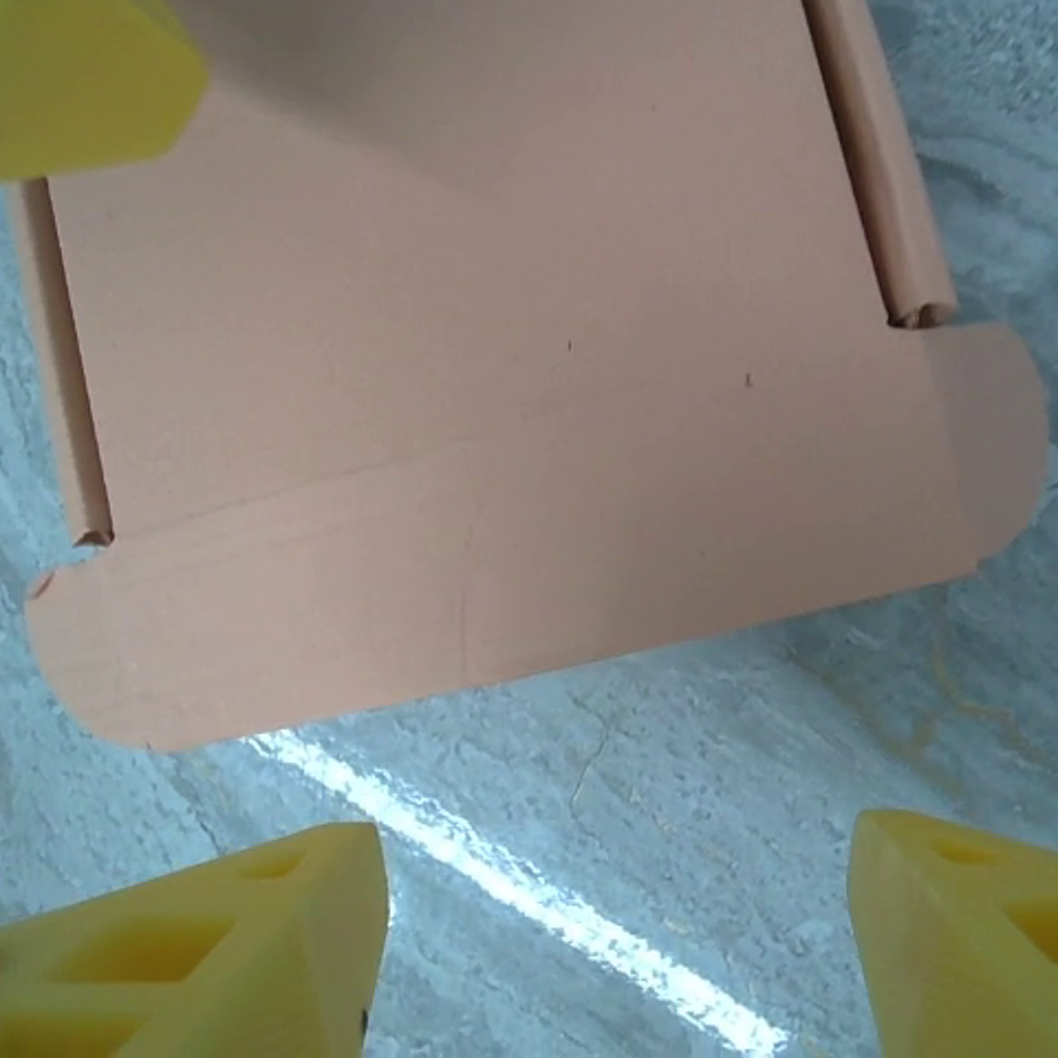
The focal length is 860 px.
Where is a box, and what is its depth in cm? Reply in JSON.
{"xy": [508, 347], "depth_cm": 14.2}
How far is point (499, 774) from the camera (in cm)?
18.3
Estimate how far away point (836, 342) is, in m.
0.133
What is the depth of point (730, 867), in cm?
17.4
